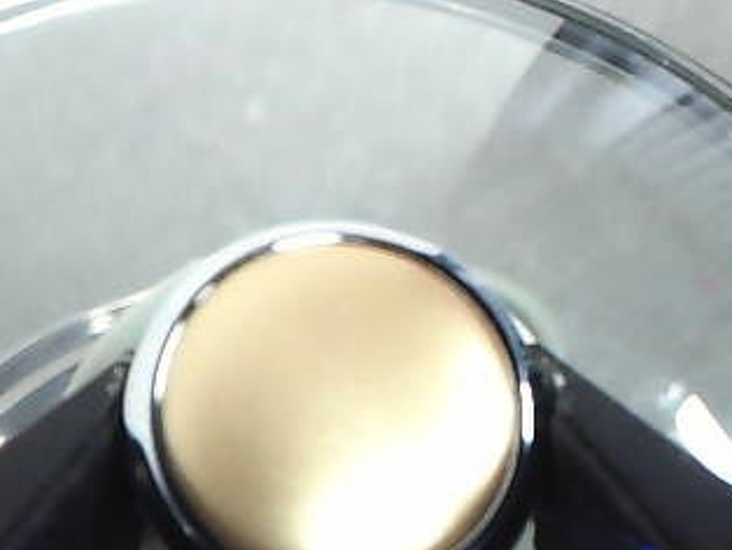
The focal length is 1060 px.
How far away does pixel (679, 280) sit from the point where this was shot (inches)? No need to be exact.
21 inches or so.
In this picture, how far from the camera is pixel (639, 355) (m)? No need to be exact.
The depth is 0.50 metres.
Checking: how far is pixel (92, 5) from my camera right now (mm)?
230 millimetres from the camera.
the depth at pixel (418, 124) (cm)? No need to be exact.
57 centimetres or so.
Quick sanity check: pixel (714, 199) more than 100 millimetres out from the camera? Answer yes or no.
yes
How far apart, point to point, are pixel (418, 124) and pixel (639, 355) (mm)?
Roughly 170 millimetres.
